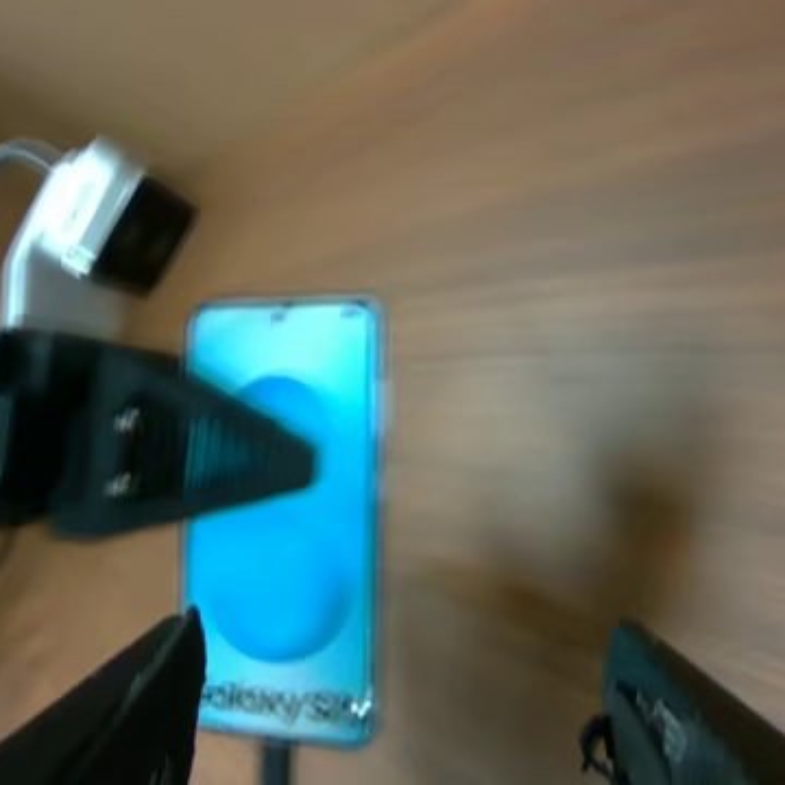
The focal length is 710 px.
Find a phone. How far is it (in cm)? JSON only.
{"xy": [282, 554], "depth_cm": 22.7}
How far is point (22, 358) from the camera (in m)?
0.21
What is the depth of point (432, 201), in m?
0.44
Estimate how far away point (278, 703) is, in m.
0.22
